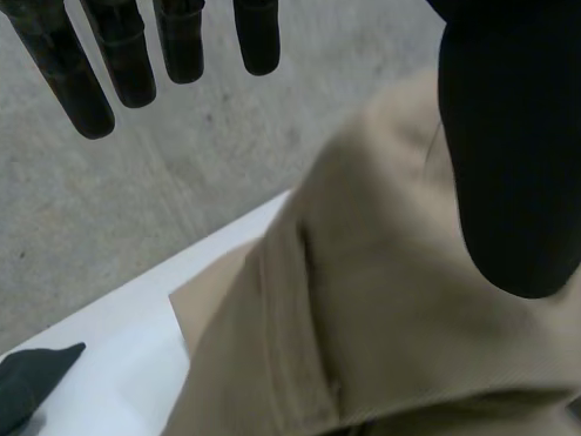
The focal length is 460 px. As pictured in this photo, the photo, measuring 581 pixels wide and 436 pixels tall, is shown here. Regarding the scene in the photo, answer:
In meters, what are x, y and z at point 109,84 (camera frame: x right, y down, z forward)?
(-0.240, -0.178, 0.599)

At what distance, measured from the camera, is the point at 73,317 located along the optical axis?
1.926ft

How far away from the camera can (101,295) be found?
24.43 inches

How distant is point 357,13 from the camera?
30.30 inches

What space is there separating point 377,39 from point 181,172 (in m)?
0.408

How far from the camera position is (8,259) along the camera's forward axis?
1.853 feet

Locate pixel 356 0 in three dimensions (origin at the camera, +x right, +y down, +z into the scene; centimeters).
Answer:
(10.8, -35.8, 76.6)

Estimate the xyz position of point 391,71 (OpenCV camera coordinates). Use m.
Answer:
(0.174, -0.255, 0.811)

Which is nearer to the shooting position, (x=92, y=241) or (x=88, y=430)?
(x=88, y=430)

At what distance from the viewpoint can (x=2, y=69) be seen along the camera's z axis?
54.4cm

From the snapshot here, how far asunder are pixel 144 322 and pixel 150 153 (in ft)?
0.885

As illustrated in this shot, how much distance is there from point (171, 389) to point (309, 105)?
1.751 feet

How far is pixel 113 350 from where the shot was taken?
423mm

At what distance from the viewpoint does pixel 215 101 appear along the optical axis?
0.672 meters

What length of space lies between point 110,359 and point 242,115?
1.354 feet

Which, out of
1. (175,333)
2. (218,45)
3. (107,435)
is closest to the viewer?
(107,435)

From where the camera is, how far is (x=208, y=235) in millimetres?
685

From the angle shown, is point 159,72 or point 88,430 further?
point 159,72

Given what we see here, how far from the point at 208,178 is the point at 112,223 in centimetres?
15.2

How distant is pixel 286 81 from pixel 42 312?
1.589ft

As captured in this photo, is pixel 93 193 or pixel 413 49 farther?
pixel 413 49

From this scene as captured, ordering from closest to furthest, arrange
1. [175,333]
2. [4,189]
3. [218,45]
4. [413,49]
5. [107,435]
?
[107,435]
[175,333]
[4,189]
[218,45]
[413,49]

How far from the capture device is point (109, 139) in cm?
60.9
